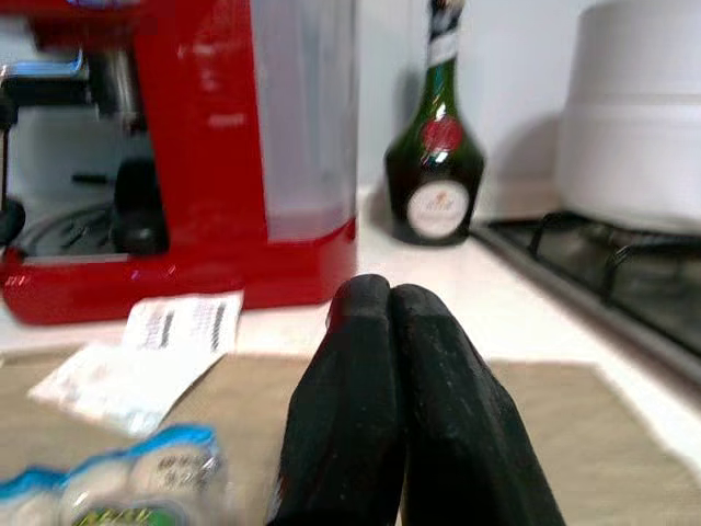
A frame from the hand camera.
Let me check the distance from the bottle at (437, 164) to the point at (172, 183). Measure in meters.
0.240
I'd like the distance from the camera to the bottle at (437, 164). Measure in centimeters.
41.5
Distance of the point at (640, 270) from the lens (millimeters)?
357
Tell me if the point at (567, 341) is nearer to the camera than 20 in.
Yep.
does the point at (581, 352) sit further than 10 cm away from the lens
Yep.
